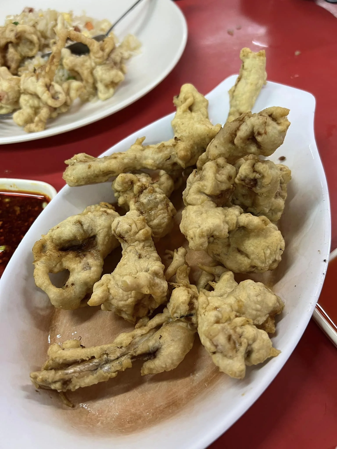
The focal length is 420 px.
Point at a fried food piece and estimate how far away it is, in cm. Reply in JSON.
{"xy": [127, 345], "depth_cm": 23.1}
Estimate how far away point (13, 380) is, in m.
0.23
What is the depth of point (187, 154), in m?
0.28
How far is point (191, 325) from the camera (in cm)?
22.9
